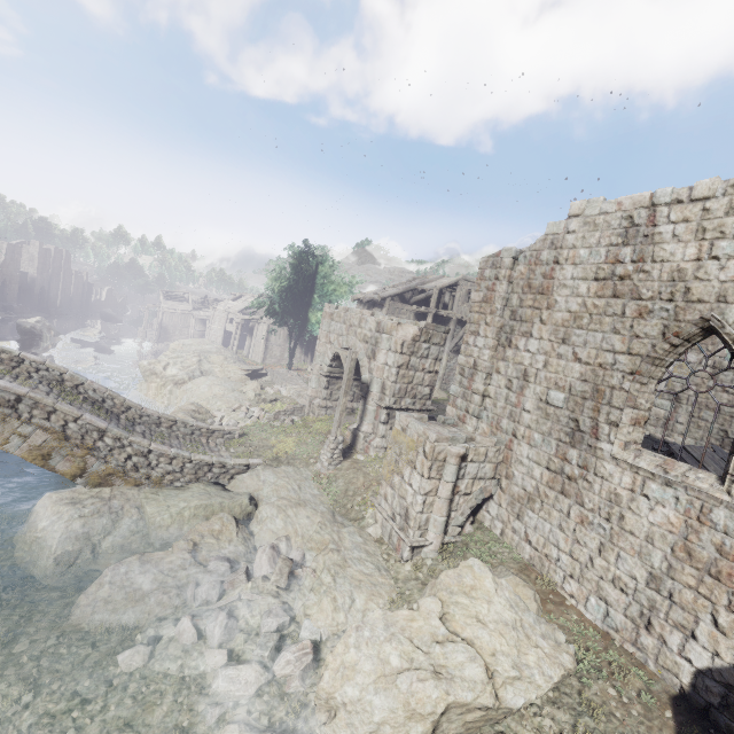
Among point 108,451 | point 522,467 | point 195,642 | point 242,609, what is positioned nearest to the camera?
point 195,642

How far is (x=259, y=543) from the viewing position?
36.1 feet

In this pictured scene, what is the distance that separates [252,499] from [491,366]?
9046 millimetres

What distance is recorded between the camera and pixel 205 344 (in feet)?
140

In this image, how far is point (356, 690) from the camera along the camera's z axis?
5.99m

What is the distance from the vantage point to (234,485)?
13305 mm

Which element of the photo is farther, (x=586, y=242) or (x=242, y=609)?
(x=586, y=242)

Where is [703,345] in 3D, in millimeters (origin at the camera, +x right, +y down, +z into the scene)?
(17298, -1090, 18859)

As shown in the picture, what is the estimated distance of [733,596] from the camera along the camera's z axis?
6.43 metres

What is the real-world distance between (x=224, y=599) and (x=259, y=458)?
24.9 ft

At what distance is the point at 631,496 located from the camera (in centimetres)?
798

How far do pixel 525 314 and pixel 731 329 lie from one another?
4565mm

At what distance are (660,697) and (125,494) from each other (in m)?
14.2

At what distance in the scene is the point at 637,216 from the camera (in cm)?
856

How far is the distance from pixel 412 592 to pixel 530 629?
3.32 m

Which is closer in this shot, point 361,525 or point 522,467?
point 522,467

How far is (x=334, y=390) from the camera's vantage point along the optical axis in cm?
2059

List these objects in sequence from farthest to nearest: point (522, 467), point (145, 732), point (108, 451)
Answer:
point (108, 451) → point (522, 467) → point (145, 732)

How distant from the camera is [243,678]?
7.04 meters

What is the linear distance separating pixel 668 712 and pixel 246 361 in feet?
140

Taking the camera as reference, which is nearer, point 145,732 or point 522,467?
point 145,732

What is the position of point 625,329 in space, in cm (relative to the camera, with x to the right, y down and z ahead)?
(598, -86, 848)

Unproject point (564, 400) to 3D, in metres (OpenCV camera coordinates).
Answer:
(5.13, 0.88, 9.51)
